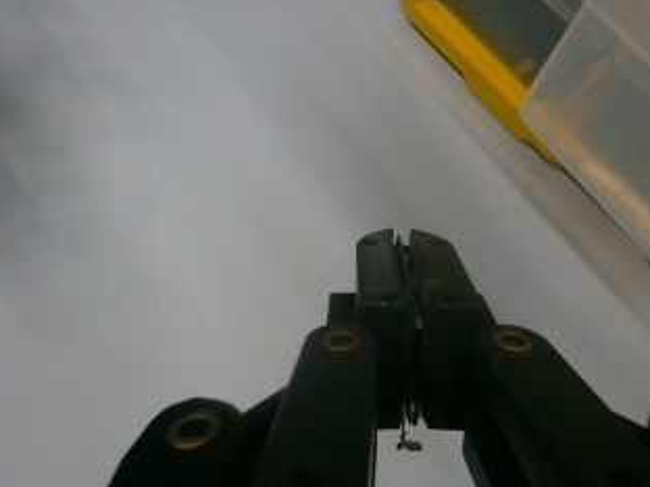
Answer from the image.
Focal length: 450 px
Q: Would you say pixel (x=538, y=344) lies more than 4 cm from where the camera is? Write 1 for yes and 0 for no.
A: 1
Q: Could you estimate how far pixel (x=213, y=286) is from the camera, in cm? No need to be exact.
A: Estimated at 28 cm.
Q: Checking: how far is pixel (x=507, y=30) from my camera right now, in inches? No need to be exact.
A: I'd estimate 10 in.
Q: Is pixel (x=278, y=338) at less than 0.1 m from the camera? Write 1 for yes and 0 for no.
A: 0
